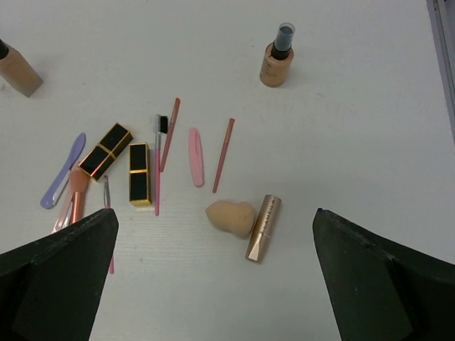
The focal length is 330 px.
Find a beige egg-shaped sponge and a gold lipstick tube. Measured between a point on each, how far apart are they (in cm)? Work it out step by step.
Beige egg-shaped sponge: pixel (227, 216), depth: about 36.9 cm
Gold lipstick tube: pixel (263, 229), depth: about 37.8 cm
Offset in the image plane: about 4.4 cm
Depth offset = 37.8 - 36.9 = 0.9 cm
Total distance = sqrt(offset in the image plane^2 + depth offset^2) = sqrt(4.4^2 + 0.9^2) = 4.5 cm
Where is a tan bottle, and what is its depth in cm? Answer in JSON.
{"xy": [4, 58], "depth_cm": 38.4}
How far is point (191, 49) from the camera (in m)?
0.474
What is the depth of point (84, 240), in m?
0.114
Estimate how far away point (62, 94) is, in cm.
44.8
